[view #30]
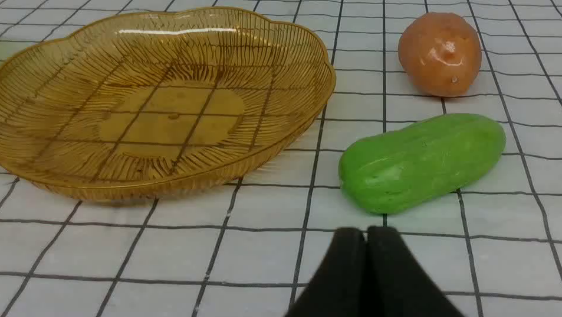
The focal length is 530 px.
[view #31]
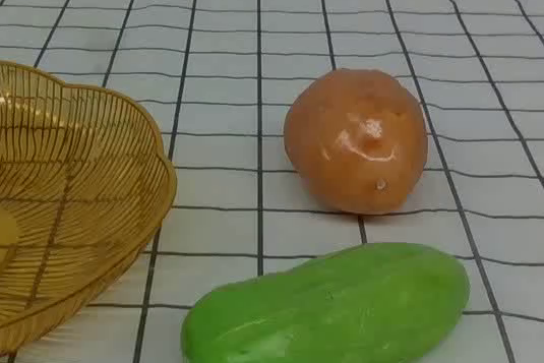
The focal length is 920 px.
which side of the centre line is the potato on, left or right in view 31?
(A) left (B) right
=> B
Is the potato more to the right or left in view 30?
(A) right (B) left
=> A
